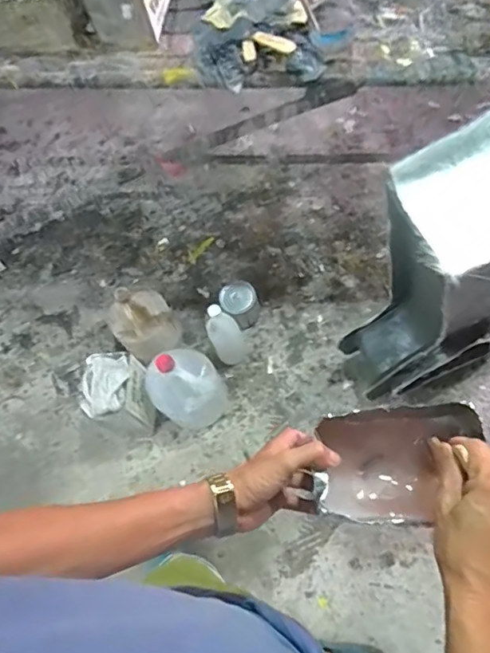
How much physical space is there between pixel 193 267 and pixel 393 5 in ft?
2.915

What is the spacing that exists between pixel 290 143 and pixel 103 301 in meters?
0.782

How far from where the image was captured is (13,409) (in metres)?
1.556

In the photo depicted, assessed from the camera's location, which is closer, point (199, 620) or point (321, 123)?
point (199, 620)

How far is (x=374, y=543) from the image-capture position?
1289mm

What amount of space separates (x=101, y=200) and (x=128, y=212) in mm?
91

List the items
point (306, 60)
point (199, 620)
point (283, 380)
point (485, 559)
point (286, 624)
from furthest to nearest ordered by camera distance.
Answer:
point (283, 380), point (306, 60), point (286, 624), point (199, 620), point (485, 559)

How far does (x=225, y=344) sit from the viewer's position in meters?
1.471

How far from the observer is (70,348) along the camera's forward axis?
5.279ft

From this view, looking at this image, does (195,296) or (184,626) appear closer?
(184,626)

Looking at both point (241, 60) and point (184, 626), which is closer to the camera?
point (184, 626)

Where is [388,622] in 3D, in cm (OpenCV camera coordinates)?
(34.1, 70.6, 120.4)

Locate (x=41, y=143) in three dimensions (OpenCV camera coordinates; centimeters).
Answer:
(-66.8, -60.3, 194.1)

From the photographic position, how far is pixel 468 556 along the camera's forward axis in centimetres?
35.9

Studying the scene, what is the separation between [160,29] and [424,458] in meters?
0.859

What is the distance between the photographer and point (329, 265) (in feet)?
5.230

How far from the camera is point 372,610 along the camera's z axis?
1217 mm

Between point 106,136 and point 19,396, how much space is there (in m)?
0.872

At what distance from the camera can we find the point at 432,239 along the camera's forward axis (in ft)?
2.099

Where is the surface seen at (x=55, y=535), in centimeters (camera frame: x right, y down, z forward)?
(-14.6, 16.5, 43.0)

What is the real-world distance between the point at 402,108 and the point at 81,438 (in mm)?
1409

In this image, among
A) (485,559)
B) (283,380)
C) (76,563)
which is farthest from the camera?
(283,380)

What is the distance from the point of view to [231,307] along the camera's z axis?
1.487 metres
